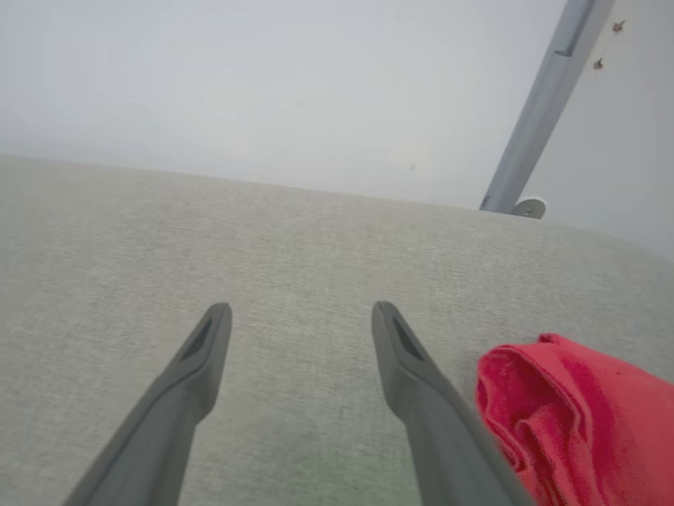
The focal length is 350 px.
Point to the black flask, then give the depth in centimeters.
I don't see the black flask anywhere in the frame.
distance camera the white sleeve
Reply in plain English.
I can't find the white sleeve in this picture.
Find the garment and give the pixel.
column 589, row 422
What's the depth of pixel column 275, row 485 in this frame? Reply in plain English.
Its depth is about 15.1 cm.
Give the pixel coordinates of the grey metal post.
column 539, row 112
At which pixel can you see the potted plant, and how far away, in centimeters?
This photo doesn't show any potted plant.
